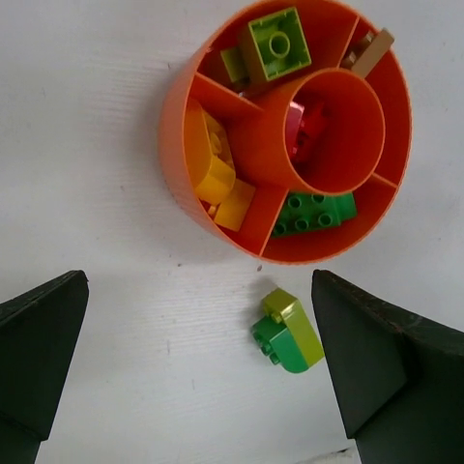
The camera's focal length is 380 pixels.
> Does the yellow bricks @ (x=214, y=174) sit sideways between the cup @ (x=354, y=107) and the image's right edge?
no
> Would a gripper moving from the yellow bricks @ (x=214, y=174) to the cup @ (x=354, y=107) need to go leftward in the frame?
no
